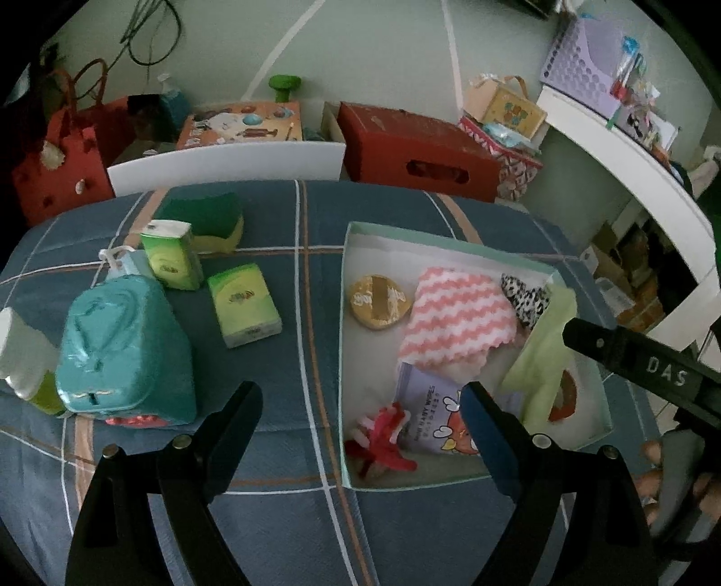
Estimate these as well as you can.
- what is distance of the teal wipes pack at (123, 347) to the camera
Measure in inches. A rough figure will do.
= 4
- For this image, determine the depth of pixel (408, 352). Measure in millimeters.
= 211
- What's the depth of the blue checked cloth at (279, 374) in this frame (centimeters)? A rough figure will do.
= 20
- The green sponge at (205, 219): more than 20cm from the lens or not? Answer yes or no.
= Yes
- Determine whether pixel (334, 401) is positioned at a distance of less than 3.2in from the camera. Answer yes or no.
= No
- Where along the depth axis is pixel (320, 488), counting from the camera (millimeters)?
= 158
